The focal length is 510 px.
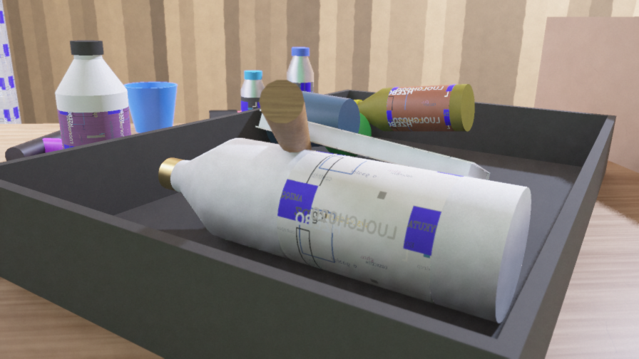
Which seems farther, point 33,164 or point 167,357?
point 33,164

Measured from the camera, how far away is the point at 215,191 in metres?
0.396

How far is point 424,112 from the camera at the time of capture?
0.655 m

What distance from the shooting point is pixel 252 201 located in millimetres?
378

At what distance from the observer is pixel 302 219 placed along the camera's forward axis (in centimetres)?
35.6

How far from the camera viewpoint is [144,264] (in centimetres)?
28.3

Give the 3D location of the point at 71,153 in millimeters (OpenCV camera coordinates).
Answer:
(-216, -23, 447)

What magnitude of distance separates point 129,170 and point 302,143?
0.223 m

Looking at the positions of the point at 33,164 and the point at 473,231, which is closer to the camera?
the point at 473,231

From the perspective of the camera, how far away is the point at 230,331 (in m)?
0.258

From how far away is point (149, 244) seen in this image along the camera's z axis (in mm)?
276

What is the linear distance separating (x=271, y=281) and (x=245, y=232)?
16.1 centimetres

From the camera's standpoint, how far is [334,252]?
1.145 ft

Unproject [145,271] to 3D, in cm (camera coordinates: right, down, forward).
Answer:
(-9.7, 5.1, 28.5)

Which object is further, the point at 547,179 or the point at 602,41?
the point at 602,41

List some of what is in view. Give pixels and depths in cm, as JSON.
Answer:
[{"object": "cup", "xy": [151, 105], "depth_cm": 83.3}, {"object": "bottle", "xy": [421, 108], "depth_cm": 65.7}, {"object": "book", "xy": [389, 151], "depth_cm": 38.8}]

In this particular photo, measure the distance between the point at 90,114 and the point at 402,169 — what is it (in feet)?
1.054

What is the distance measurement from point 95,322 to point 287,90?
0.193 metres
